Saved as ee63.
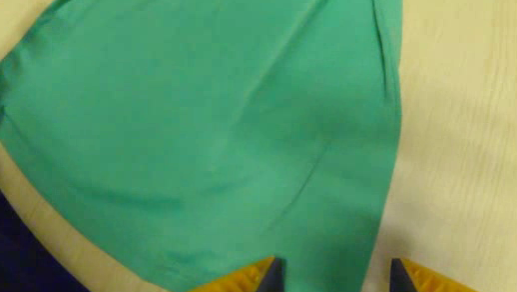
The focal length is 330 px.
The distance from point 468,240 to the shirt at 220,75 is eighteen centimetres.
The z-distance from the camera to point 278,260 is fifteen centimetres.
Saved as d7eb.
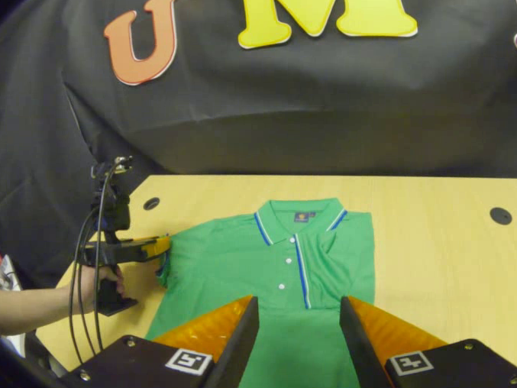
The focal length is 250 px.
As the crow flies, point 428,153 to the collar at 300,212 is thirty-three centimetres.
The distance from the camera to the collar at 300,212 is forty-eight centimetres.
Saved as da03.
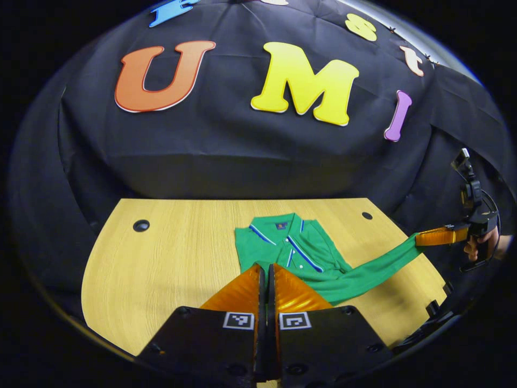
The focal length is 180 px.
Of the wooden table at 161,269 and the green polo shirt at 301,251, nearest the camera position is the wooden table.
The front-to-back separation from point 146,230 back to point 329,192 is twenty-seven centimetres.
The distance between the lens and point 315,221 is fifty-two centimetres.
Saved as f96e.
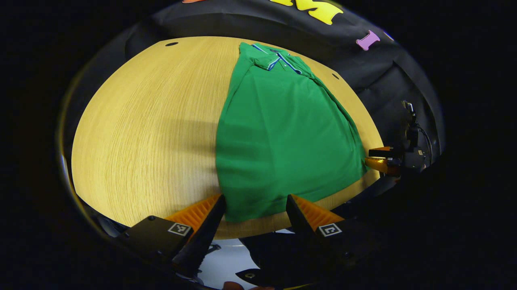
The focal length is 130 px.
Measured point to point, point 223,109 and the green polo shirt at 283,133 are ten centimetres apart.
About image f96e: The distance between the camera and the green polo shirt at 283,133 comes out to nineteen centimetres.
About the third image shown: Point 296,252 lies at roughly thirty-nine centimetres from the camera.
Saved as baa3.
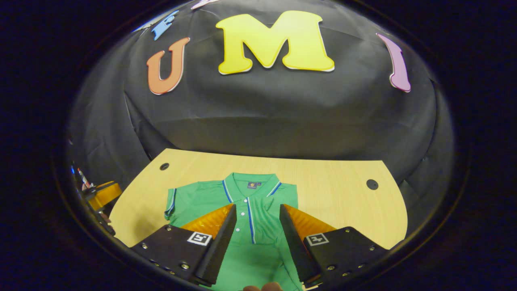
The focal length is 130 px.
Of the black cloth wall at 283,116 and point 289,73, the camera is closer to point 289,73.
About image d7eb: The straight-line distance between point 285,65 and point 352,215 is thirty-six centimetres.
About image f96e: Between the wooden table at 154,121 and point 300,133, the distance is twenty-three centimetres.
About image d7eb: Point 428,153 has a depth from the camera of forty-four centimetres.
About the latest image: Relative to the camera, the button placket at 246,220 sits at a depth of twenty-seven centimetres.
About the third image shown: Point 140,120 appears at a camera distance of thirty-seven centimetres.
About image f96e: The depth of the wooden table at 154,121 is thirteen centimetres.
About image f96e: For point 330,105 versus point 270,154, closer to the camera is point 270,154.
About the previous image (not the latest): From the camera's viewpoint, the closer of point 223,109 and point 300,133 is point 223,109.
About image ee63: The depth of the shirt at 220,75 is twenty centimetres.
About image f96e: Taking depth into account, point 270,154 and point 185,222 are thirteen centimetres apart.
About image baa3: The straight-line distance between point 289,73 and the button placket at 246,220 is forty-five centimetres.
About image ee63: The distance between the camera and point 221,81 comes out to twenty centimetres.
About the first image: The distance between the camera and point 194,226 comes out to seventeen centimetres.
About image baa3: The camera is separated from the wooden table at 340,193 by thirty-two centimetres.
